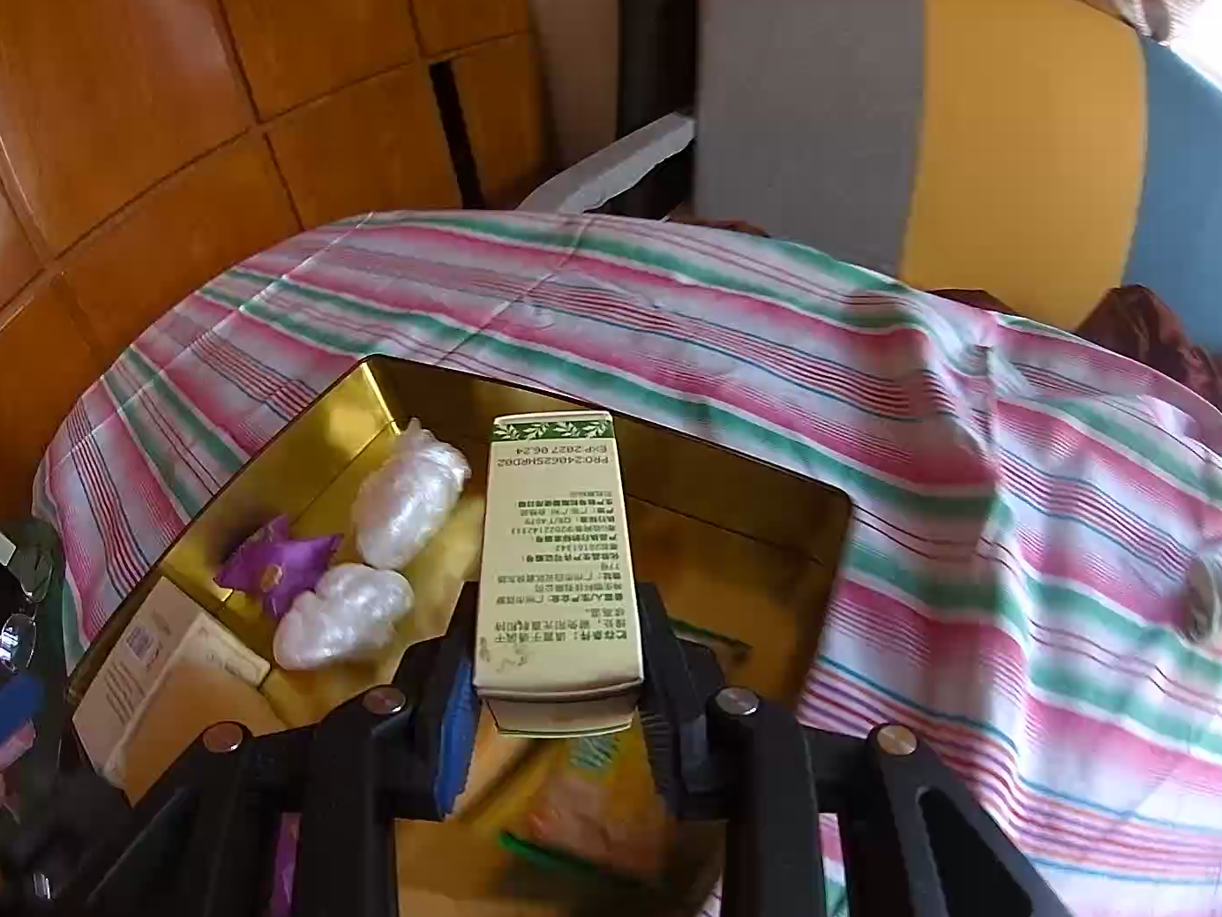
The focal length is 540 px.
Is the width of the cream-and-green box at pixel <554, 542> small enough for fingers that open to 1 cm? Answer: no
In camera depth, does carrying the bundles to the cream-and-green box at pixel <554, 542> take it farther from the lens or closer to the lens? Answer: closer
If the bundles stays put, which way does the striped cloth at pixel <965, 455> go to reach it, right or left? Answer: left
